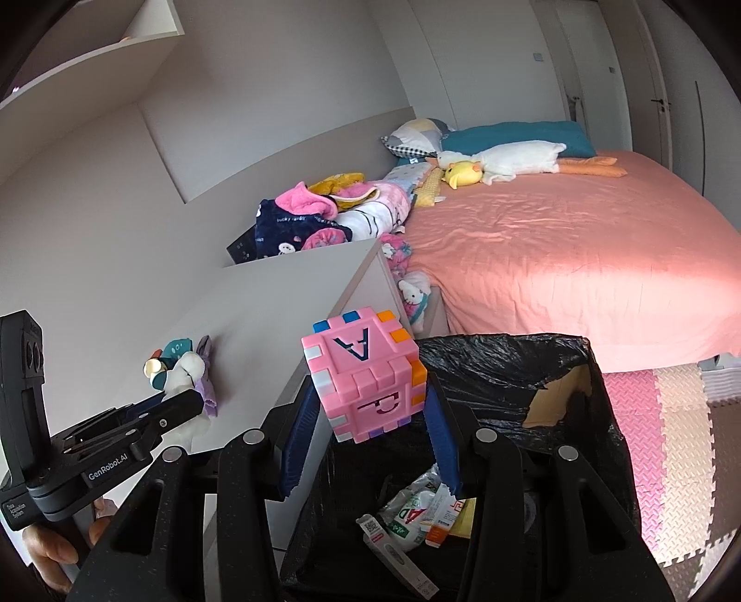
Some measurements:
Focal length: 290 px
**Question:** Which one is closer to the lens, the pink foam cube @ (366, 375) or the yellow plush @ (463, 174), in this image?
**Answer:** pink foam cube

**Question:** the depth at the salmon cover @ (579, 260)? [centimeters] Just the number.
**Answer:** 66.3

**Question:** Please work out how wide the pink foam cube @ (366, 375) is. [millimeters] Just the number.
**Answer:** 39

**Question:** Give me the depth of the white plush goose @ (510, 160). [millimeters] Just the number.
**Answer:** 1206

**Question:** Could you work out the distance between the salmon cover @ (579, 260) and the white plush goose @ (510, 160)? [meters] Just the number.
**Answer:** 0.845

